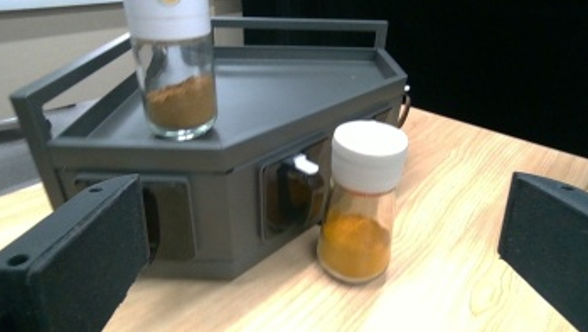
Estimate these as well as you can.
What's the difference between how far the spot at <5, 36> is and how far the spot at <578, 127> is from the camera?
around 27.9 cm

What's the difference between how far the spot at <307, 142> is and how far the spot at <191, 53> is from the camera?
around 6.2 cm

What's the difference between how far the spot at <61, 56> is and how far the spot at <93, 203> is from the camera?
around 117.1 cm

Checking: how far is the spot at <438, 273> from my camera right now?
around 34.9 cm

